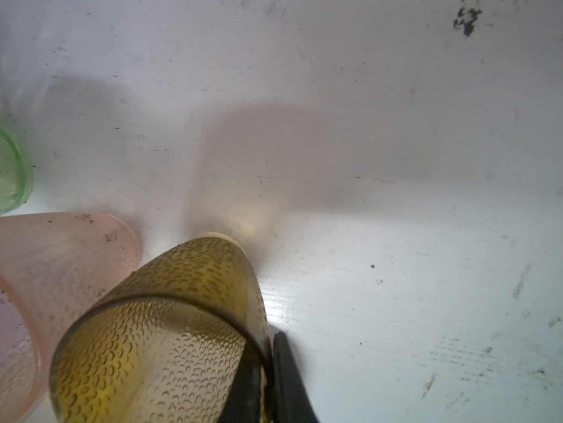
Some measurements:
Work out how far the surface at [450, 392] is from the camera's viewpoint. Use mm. 171 mm
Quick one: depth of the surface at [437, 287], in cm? 15.5 cm
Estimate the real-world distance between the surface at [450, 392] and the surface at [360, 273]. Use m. 0.104 m
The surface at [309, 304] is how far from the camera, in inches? 6.2 in
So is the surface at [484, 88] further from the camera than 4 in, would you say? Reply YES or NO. YES
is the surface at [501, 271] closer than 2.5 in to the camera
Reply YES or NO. NO
